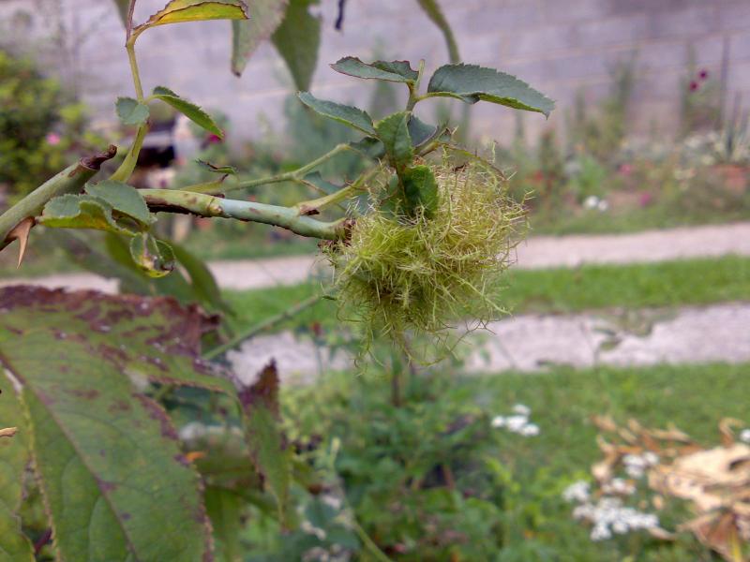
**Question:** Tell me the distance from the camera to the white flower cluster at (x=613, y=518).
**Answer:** ~85.3 cm

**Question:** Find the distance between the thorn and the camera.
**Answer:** ~27.1 cm

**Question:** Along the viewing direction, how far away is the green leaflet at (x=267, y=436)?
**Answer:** ~40.4 cm

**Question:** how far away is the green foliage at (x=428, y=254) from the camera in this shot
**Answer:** ~29.7 cm

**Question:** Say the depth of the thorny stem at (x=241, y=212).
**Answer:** ~26.7 cm

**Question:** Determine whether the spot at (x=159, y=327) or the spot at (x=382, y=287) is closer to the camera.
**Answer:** the spot at (x=382, y=287)

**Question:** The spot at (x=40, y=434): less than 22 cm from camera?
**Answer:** no

